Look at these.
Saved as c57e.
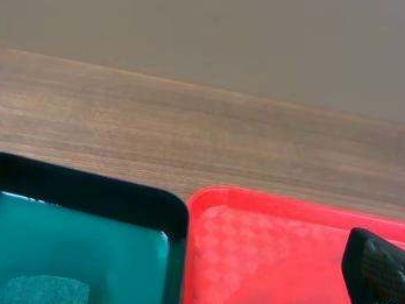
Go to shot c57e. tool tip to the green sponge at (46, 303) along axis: 8.1 centimeters
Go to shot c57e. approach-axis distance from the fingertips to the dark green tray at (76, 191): 19.3 centimeters
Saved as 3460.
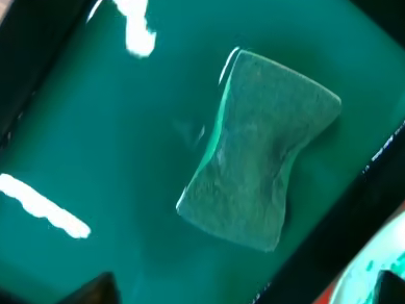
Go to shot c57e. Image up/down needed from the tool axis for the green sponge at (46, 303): down
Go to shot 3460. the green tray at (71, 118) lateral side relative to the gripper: left
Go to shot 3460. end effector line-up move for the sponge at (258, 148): 0.5 centimeters to the right, 1.0 centimeters up
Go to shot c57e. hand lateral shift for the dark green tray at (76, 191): 6.9 centimeters to the left
